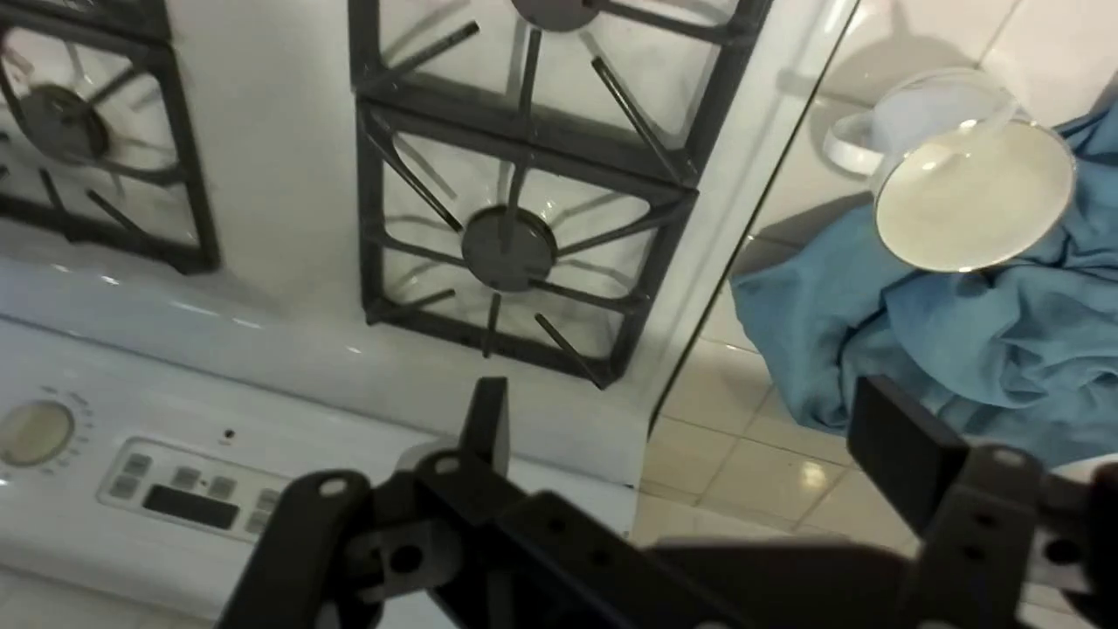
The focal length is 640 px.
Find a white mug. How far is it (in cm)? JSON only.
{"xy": [964, 167], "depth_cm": 36.7}
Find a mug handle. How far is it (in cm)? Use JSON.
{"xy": [856, 158], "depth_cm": 33.6}
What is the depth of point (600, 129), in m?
0.450
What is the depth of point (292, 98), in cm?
47.8
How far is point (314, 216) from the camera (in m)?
0.551
